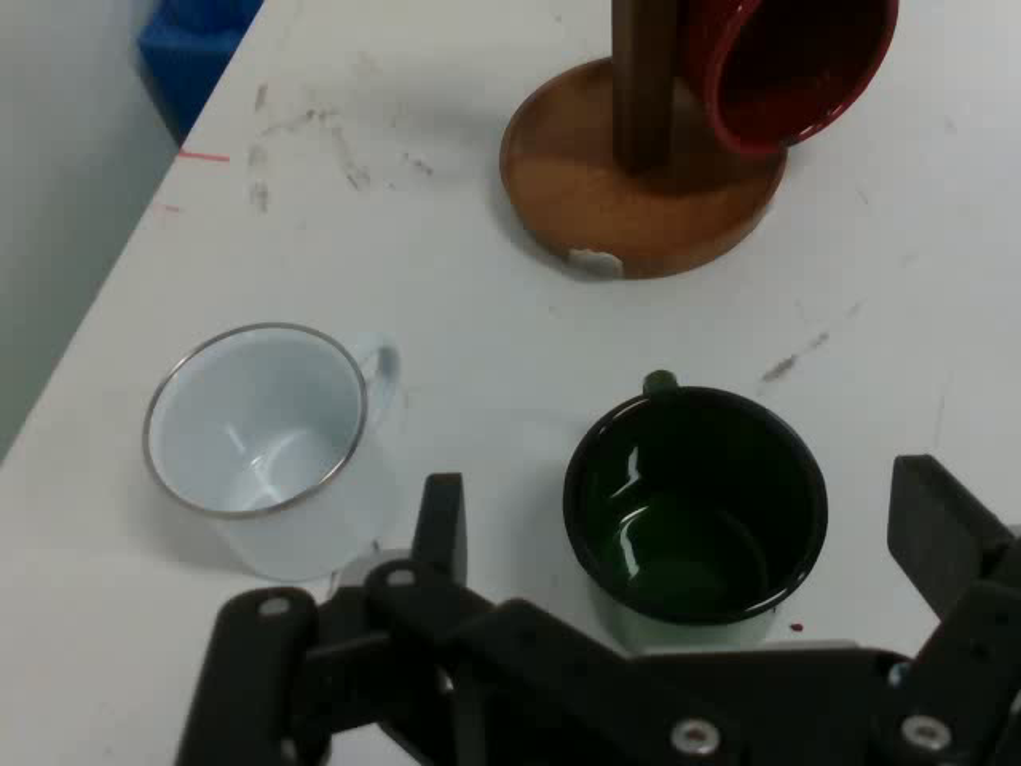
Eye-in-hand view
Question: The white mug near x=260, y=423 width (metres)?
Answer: Best guess: 0.087m.

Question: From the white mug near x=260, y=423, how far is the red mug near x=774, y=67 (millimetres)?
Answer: I'd say 300mm.

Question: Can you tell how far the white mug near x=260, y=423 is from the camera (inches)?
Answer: 16.8in or so.

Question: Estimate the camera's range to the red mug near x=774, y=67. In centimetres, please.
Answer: Maybe 47.7cm.

